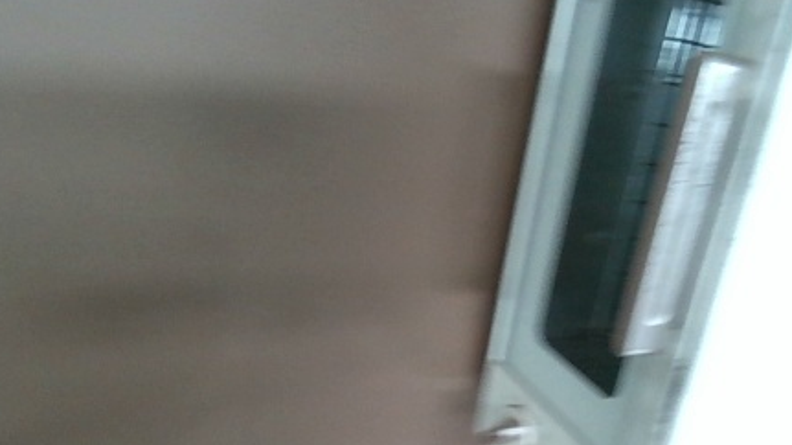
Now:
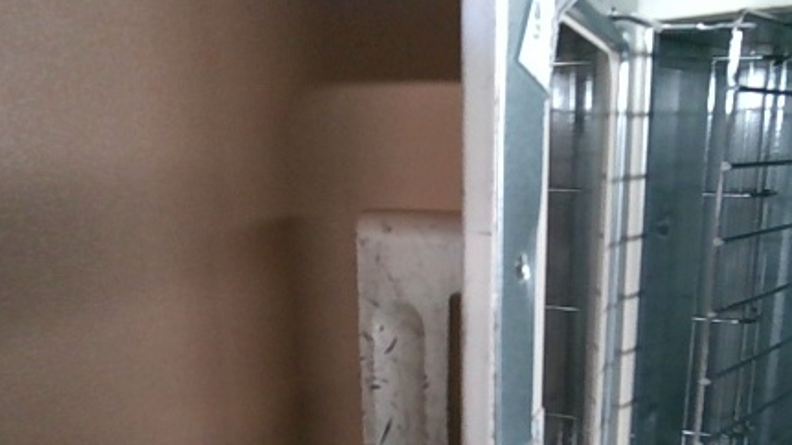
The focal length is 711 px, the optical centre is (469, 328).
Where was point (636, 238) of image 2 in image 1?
[580, 78]
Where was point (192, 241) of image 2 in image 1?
[294, 3]
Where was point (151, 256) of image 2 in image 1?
[272, 4]
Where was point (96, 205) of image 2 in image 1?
out of view
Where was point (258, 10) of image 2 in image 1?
out of view
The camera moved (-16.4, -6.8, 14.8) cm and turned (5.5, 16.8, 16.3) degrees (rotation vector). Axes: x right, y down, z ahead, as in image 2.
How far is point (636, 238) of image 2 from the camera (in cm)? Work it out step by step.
Match in image 1: (580, 78)
Lens distortion: small
Without the rotation = (580, 78) rotated by (-5.5, -16.8, -16.3) degrees = (308, 159)
Disparity in x = 308 − 636 = -328 px
Pixels from centre = 308 − 469 = -161 px
Depth = (focal length × move right − pixels from centre × move ahead) / disparity = (711 × (-16.4) − (-161) × 14.8) / (-328) = (-11660.4 − (-2382.8)) / (-328) = -9277.6 / (-328) = 28.3 cm
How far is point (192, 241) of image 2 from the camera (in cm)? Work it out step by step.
Match in image 1: (294, 3)
Lens distortion: small
Without the rotation = (294, 3) rotated by (-5.5, -16.8, -16.3) degrees = (-27, 141)
Disparity in x = -27 − 192 = -219 px
Pixels from centre = -27 − 469 = -496 px
Depth = (focal length × move right − pixels from centre × move ahead) / disparity = (711 × (-16.4) − (-496) × 14.8) / (-219) = (-11660.4 − (-7340.8)) / (-219) = -4319.6 / (-219) = 19.7 cm
